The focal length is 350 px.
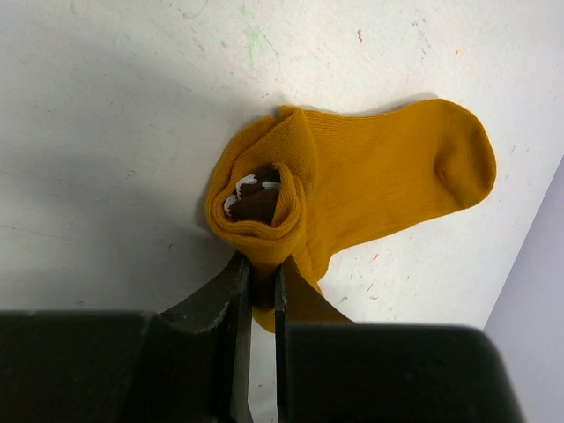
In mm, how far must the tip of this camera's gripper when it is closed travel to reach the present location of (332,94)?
82

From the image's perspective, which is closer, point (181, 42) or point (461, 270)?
point (181, 42)

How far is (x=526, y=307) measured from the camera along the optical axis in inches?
24.04

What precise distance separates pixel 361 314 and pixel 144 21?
0.773 ft

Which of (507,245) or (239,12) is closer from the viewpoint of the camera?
(239,12)

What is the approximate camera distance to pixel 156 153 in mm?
118

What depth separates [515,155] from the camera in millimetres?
396

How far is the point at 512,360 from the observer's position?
0.61 meters

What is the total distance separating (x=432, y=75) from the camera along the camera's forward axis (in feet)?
0.71

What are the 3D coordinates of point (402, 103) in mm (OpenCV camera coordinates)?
(73, -66, 206)

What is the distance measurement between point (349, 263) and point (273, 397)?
6.61 inches

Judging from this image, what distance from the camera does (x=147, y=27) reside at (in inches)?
4.06

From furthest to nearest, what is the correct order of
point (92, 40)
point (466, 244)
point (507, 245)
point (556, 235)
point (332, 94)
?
point (556, 235), point (507, 245), point (466, 244), point (332, 94), point (92, 40)

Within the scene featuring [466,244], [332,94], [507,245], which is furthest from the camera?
[507,245]

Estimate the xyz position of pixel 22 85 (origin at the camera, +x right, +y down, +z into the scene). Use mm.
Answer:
(-67, -33, 88)

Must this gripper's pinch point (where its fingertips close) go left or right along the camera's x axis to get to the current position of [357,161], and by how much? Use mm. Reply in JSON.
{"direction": "right", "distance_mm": 47}

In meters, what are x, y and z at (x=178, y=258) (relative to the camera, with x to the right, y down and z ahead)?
(-0.041, 0.018, 0.138)

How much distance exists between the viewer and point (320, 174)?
0.553 ft

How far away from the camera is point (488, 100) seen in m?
0.29

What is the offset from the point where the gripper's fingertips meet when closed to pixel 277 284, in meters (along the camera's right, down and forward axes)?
(0.005, 0.004, -0.042)

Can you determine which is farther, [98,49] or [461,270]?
[461,270]

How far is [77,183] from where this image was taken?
0.344 ft

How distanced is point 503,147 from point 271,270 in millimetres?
343

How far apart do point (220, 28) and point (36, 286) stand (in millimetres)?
104

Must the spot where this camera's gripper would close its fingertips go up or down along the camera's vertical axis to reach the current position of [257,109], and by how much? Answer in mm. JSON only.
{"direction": "up", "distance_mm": 60}

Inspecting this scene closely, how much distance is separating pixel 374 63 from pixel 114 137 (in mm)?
134

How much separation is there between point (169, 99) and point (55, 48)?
0.03 m
